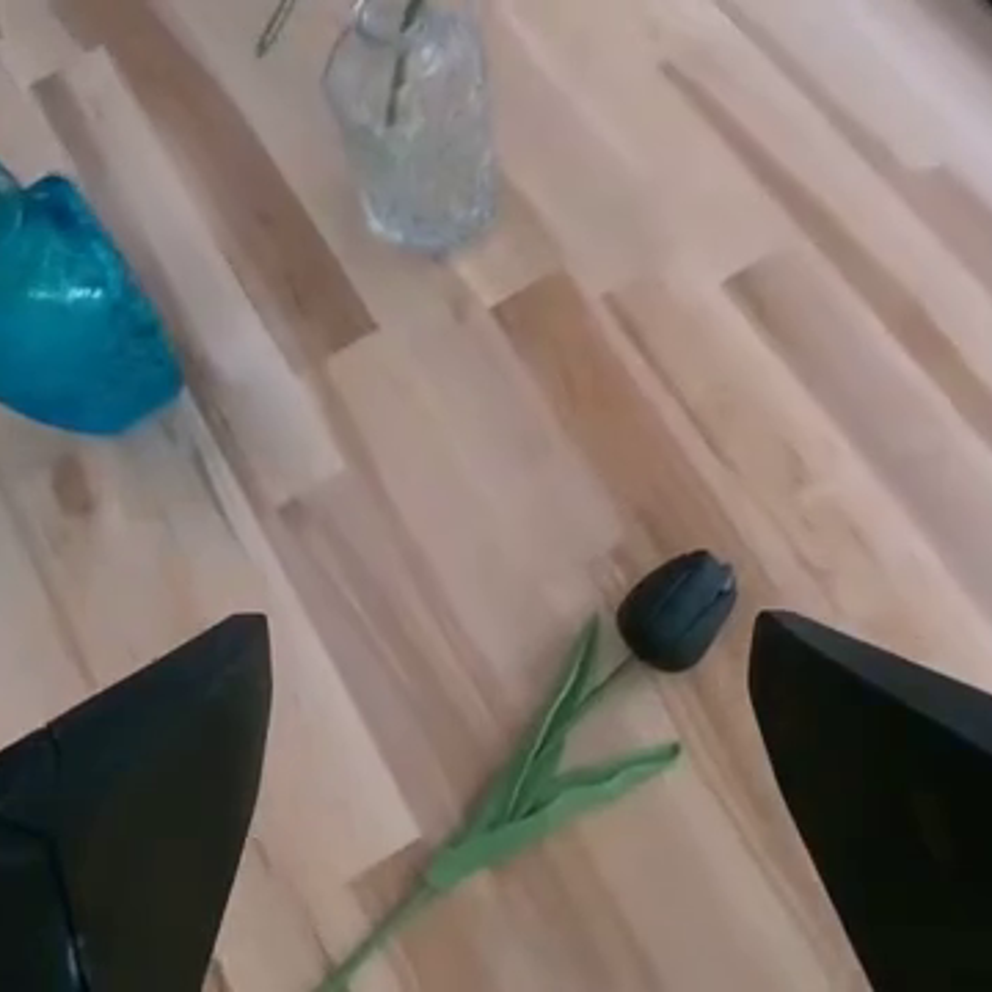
<question>Hooking the blue vase and towing it rightward across the picture would take it which way, away from the centre or toward the centre?</question>
<answer>Toward the centre</answer>
<question>If I draw an arrow from the blue vase to the gripper, does it point left or right?</question>
<answer>Right</answer>
